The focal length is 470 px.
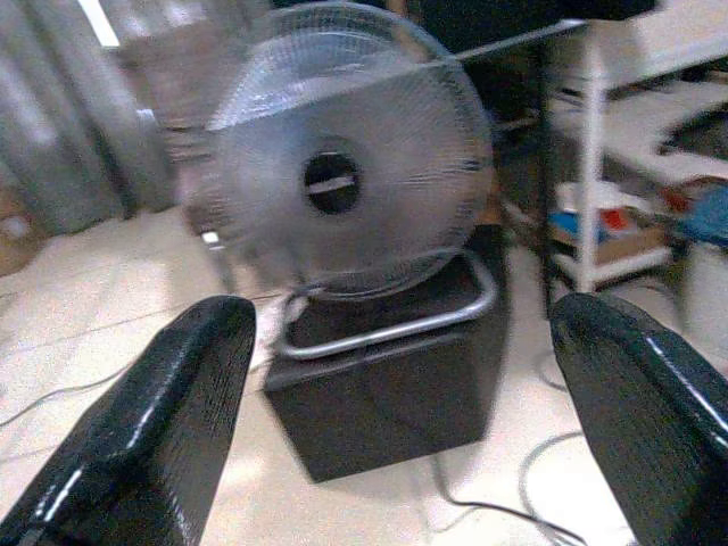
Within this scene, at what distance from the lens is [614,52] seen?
0.819 meters

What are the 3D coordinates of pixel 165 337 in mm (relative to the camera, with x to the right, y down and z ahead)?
(-33, 11, 77)

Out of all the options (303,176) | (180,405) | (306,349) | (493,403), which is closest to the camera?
(180,405)

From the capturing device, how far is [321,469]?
91.8cm

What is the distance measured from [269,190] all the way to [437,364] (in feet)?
1.321

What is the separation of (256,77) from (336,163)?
175mm

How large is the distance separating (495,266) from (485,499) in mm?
432

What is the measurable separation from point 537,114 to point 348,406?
667 mm

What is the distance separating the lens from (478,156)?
0.676 metres

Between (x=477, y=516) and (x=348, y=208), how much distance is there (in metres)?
0.586

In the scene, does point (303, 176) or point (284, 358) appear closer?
point (303, 176)

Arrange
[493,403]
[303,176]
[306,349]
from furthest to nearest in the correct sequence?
1. [493,403]
2. [306,349]
3. [303,176]

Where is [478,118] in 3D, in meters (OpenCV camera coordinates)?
(0.158, -0.215, 0.652)

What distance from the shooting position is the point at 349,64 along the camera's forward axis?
2.164 feet

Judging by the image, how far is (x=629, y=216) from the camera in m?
1.108

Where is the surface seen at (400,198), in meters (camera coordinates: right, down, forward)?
(0.053, -0.111, 0.701)

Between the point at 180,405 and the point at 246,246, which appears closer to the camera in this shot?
the point at 180,405

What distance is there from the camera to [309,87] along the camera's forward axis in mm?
676

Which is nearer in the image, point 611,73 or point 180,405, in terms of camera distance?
point 180,405

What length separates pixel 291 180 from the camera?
690 mm

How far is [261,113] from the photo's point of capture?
0.692m

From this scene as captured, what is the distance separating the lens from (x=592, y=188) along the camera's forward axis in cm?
93.7

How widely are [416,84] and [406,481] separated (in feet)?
2.348
